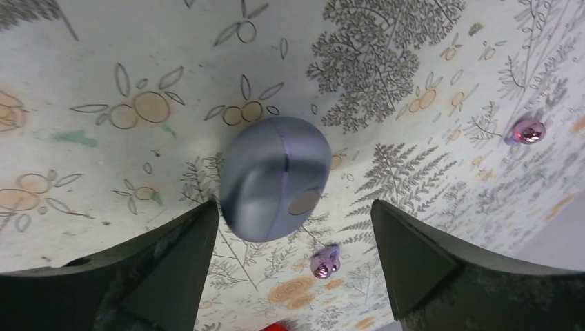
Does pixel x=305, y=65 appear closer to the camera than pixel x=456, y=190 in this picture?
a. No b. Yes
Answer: b.
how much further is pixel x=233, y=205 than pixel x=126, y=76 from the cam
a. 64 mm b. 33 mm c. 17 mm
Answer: b.
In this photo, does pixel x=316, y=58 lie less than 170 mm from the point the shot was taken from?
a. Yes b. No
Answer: a.
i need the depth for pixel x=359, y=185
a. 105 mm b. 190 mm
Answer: b.
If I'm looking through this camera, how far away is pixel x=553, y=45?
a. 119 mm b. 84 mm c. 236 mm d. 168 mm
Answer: d.
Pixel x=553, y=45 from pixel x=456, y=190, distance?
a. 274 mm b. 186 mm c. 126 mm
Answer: c.
